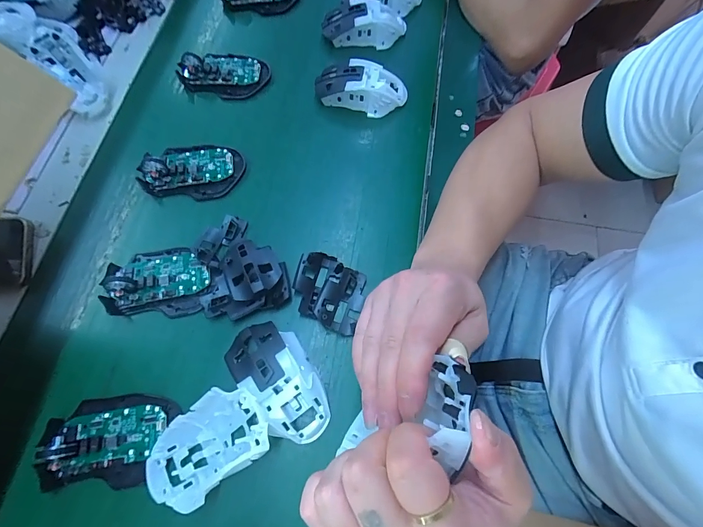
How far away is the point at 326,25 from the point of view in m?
0.480

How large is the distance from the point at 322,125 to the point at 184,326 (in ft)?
0.934

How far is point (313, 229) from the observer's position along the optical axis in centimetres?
39.7

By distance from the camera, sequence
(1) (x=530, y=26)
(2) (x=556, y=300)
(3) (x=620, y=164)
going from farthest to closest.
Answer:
(1) (x=530, y=26)
(2) (x=556, y=300)
(3) (x=620, y=164)

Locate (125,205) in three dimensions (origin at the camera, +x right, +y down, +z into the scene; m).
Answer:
(-0.259, -0.066, 0.406)

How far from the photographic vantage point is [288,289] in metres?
0.357

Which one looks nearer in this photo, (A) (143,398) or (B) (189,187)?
(A) (143,398)

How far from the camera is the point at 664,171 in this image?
281 mm

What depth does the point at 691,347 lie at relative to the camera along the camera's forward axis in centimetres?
23.9

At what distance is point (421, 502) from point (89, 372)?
345mm

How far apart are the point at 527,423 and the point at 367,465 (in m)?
0.288

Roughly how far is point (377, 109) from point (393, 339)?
32.7cm

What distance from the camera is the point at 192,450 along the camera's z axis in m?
0.307

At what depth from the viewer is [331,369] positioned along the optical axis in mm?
345

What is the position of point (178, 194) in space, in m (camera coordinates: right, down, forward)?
(-0.200, -0.079, 0.410)

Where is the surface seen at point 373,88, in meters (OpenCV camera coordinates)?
(0.027, -0.212, 0.430)

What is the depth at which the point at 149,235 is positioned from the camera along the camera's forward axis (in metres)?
0.392

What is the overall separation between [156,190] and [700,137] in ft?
1.580

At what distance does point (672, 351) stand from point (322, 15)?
0.545 metres

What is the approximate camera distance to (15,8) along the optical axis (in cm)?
44.2

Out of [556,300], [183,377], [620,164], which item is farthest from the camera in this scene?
[556,300]

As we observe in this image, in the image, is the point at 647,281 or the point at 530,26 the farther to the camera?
the point at 530,26
